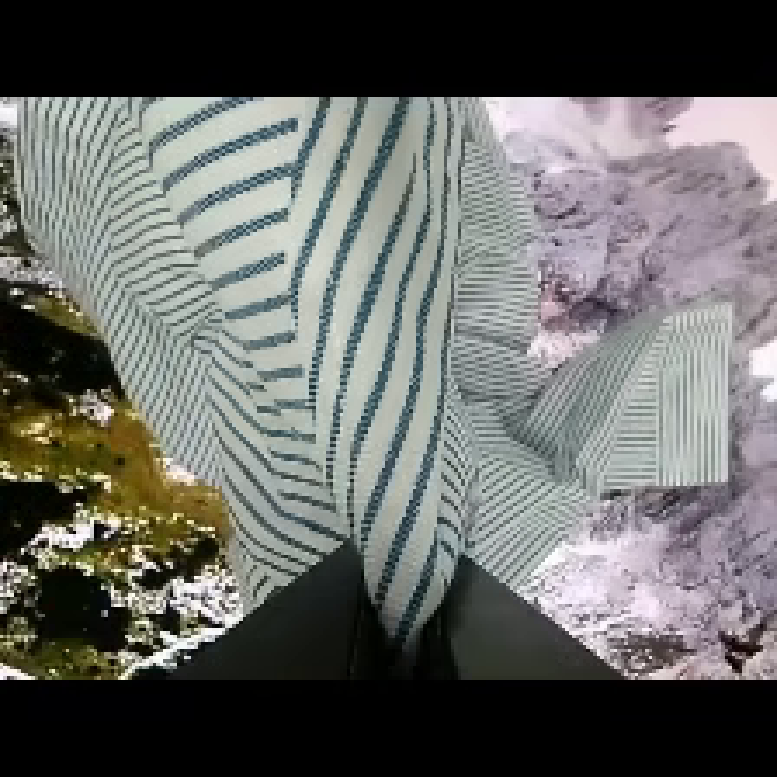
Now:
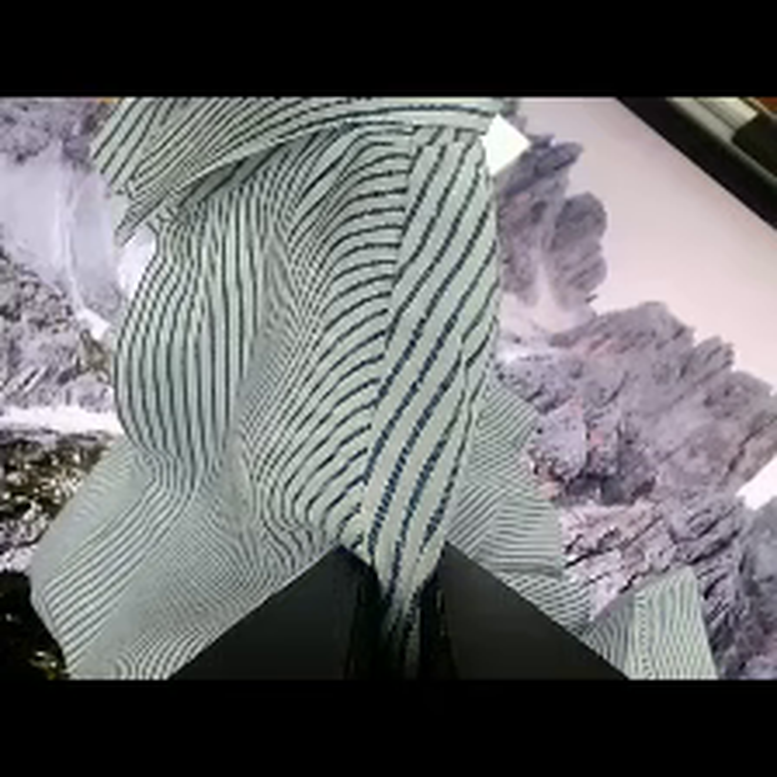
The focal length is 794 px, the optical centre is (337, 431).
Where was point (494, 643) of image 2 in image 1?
on the gripper
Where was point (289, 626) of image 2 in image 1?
on the gripper
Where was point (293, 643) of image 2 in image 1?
on the gripper
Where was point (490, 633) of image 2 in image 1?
on the gripper
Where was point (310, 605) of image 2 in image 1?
on the gripper
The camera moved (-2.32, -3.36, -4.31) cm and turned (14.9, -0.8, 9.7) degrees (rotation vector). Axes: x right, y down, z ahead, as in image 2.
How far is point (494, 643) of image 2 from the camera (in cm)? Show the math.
Same point in image 1: it moves with the camera, so can't triangulate
Depth ≈ 11.2 cm
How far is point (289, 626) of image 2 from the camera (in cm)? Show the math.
Same point in image 1: it moves with the camera, so can't triangulate
Depth ≈ 11.6 cm
